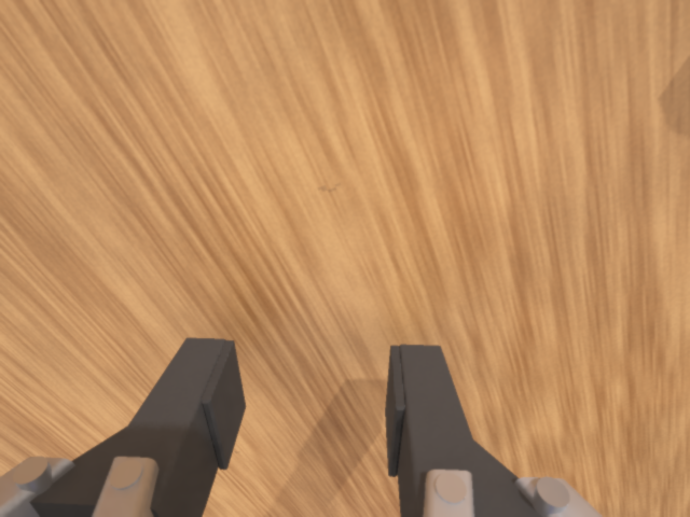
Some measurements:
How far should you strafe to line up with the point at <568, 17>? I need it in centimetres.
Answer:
In the left-right direction, the point at <568, 17> is displaced from the claw by 4.4 cm to the right.
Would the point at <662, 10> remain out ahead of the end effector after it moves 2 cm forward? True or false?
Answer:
false
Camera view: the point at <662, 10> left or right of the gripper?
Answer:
With respect to the fingers, the point at <662, 10> is located on the right.
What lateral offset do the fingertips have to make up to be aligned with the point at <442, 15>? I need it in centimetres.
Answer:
The TCP must translate sideways to align with the point at <442, 15>, by 2.3 cm to the right.
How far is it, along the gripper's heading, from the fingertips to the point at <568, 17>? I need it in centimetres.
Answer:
Measured along the approach axis, the fingertips are short of the point at <568, 17> by 1.0 cm.
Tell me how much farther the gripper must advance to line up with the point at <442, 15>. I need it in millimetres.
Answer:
Along the gripper's pointing direction, the point at <442, 15> lies ahead of the fingertips by 10 mm.
